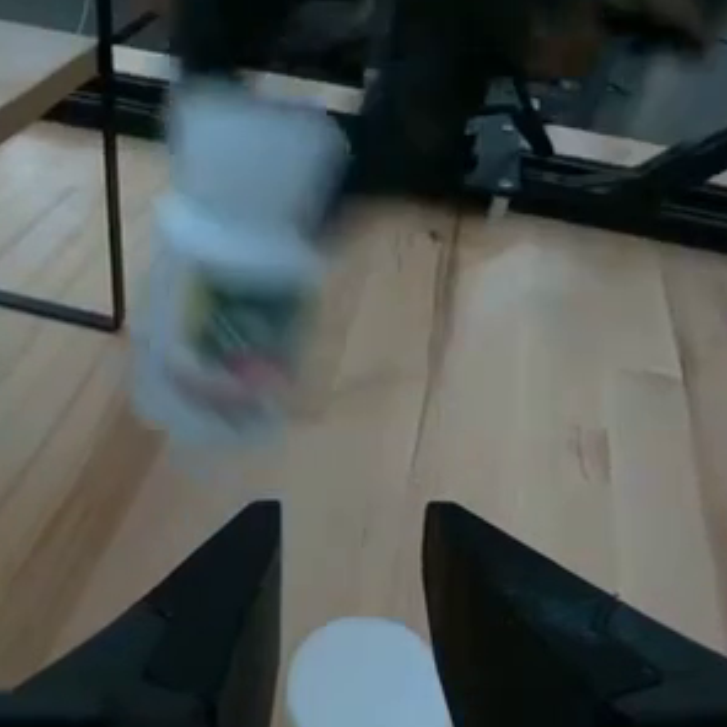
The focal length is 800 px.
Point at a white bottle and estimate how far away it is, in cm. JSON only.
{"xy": [256, 151], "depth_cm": 19.5}
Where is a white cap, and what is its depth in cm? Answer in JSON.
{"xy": [367, 698], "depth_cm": 20.5}
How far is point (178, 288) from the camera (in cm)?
21.3
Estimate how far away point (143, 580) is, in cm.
30.4
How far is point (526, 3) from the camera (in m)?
0.177
